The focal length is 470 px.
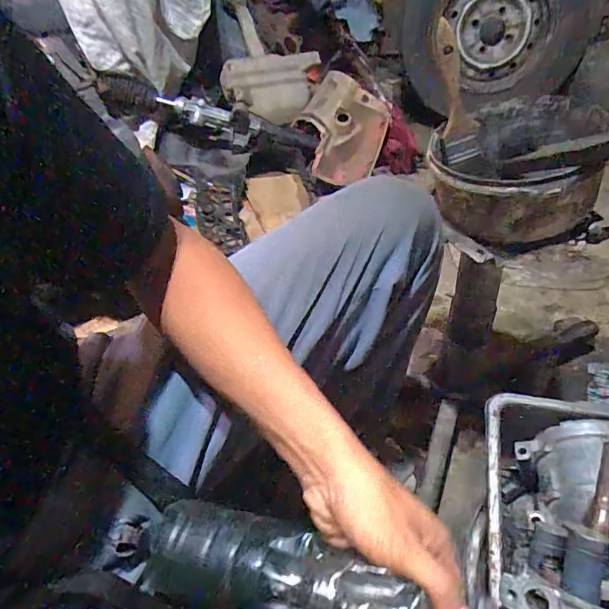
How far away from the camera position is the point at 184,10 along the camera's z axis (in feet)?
3.80

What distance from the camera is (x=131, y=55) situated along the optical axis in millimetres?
1121

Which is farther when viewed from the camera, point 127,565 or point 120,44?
point 120,44

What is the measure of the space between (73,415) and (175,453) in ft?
0.31

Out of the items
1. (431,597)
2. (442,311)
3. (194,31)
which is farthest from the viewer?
(194,31)

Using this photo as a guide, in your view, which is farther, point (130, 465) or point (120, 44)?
point (120, 44)

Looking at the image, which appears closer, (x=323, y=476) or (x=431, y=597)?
(x=431, y=597)

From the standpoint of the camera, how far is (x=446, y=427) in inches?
28.73

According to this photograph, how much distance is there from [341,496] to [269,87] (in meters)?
1.21

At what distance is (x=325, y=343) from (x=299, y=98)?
1.00 metres

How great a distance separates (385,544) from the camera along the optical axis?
28.9 centimetres

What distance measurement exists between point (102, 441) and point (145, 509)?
0.231ft

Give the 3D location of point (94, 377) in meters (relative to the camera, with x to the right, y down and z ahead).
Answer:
(-0.195, 0.068, 0.432)

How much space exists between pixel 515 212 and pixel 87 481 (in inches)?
18.77

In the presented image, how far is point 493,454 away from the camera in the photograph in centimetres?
49.9

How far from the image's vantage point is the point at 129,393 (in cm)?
43.6

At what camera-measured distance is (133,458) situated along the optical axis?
412 millimetres

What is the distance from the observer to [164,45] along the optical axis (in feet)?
3.85

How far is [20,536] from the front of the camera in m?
0.35

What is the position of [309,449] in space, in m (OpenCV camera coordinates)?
(0.003, 0.106, 0.339)

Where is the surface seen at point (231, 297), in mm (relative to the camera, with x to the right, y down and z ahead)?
(-59, -5, 377)

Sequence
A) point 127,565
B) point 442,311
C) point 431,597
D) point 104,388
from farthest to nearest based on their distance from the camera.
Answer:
1. point 442,311
2. point 104,388
3. point 127,565
4. point 431,597

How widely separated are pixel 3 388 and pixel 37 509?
0.10 meters
